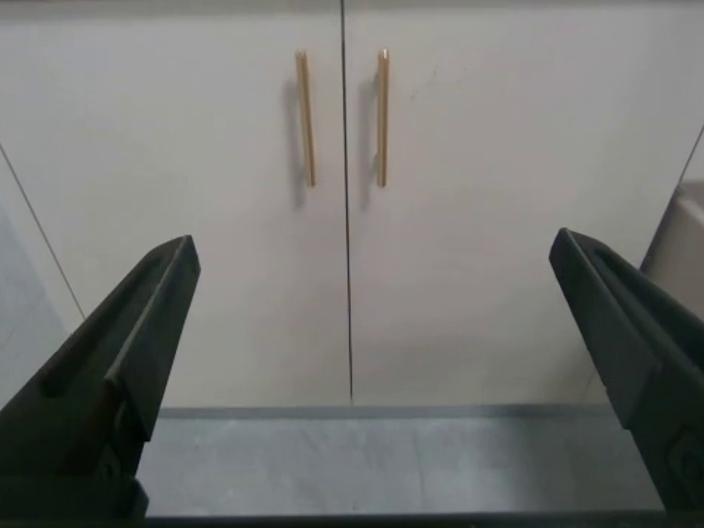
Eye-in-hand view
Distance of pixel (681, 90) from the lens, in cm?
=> roughly 50.7 cm
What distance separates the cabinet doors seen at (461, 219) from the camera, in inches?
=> roughly 23.7 in
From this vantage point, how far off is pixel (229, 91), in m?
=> roughly 0.500 m
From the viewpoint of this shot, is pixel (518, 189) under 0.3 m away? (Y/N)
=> N
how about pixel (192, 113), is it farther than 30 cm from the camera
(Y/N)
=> Y
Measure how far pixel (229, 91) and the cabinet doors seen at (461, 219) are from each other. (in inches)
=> roughly 12.3 in
